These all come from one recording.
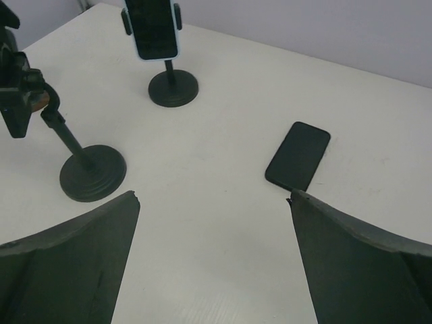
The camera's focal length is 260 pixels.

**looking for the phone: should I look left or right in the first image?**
Right.

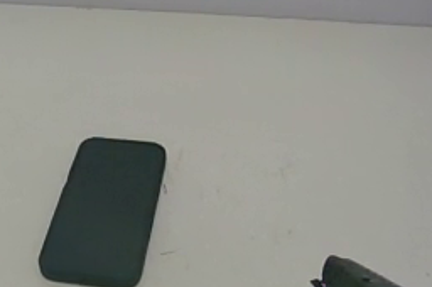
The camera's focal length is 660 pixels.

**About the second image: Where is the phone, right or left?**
Left.

